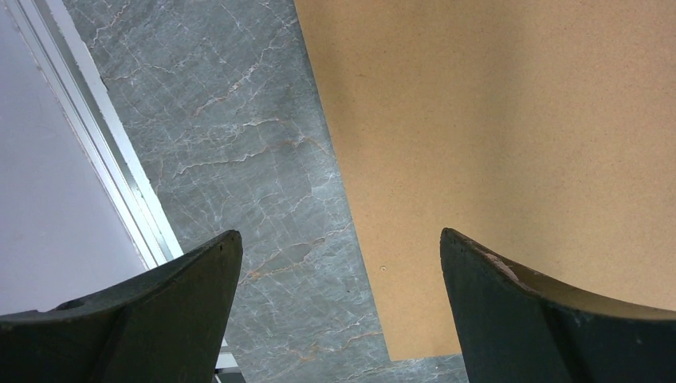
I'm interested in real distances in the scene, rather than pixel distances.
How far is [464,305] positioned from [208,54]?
0.204m

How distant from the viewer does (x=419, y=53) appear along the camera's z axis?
206mm

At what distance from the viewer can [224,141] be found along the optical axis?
239 millimetres

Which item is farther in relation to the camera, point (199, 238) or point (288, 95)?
point (199, 238)

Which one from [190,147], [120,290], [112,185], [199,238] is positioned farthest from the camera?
[112,185]

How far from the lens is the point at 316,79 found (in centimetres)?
21.7

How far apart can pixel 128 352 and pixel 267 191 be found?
186 millimetres

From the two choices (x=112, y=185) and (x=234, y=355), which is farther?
(x=234, y=355)

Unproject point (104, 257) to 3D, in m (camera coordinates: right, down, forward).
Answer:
(-0.211, 0.057, 0.302)

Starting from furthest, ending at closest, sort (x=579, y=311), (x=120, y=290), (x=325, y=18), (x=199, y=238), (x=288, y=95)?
(x=199, y=238), (x=288, y=95), (x=325, y=18), (x=120, y=290), (x=579, y=311)

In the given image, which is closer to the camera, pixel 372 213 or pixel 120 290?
pixel 120 290

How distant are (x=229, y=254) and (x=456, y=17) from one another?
0.581 feet

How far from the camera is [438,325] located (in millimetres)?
289

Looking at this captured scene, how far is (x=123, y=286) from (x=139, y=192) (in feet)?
0.777

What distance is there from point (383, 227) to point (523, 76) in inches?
5.27

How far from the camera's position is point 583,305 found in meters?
0.069

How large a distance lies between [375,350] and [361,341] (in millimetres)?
16

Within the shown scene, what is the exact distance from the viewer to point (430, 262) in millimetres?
264

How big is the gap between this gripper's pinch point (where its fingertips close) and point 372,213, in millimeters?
105

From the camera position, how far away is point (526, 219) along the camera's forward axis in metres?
0.243

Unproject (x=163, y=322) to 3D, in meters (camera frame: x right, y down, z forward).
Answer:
(-0.044, 0.032, 0.084)

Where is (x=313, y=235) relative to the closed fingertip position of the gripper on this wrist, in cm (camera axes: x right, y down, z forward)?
(-2.1, 1.4, 11.5)

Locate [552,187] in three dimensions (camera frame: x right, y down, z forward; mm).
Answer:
(142, -4, 232)

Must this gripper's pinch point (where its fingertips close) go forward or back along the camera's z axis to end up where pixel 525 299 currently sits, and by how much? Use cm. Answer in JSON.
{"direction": "back", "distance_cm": 7.1}

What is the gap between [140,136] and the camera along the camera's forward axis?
0.799 feet

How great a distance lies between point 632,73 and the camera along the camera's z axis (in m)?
0.200

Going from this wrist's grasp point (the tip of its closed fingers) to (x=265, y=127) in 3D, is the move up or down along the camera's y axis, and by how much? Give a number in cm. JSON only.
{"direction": "up", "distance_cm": 6.3}
